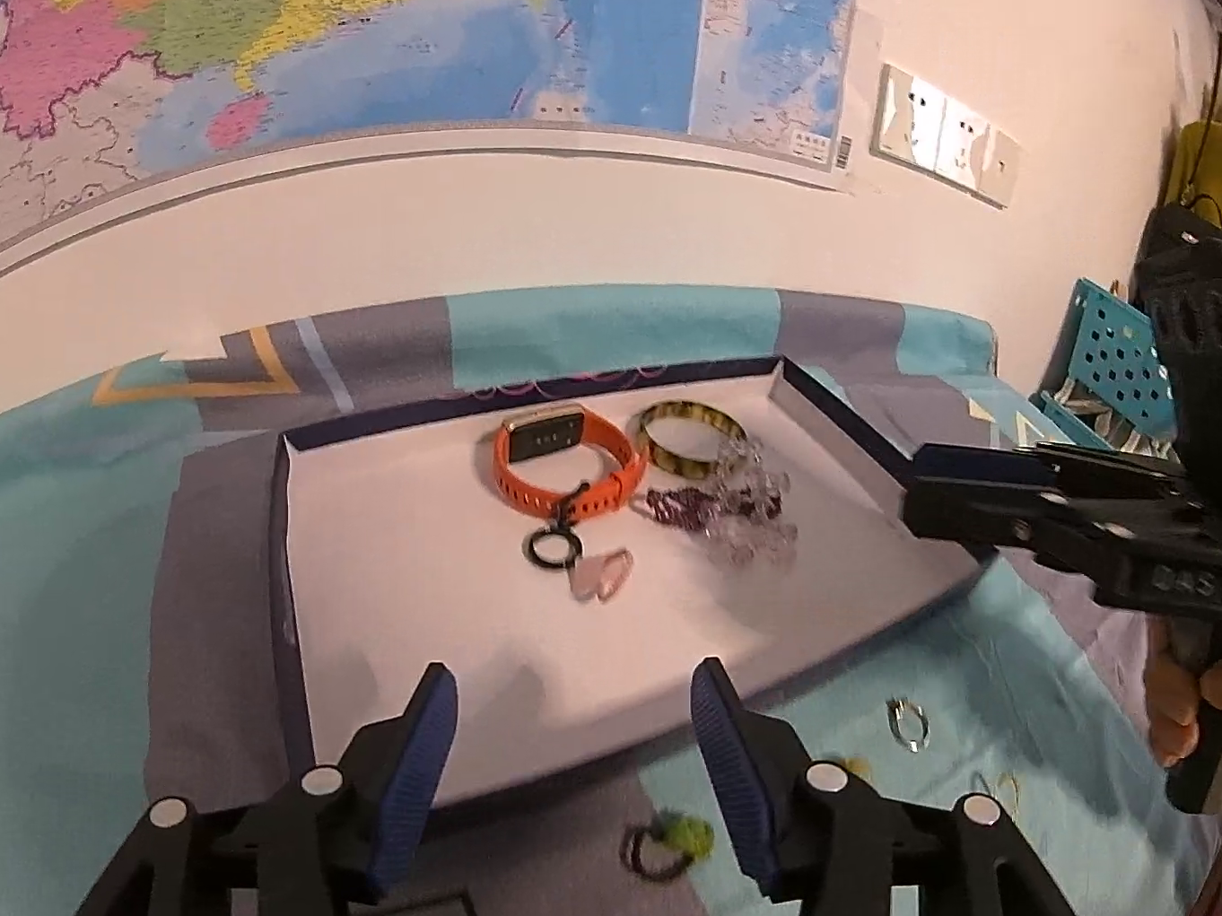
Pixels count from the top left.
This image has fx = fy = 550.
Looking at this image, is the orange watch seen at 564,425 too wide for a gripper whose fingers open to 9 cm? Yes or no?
no
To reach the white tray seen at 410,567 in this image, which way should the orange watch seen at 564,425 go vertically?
down
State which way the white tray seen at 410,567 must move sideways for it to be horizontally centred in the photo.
right
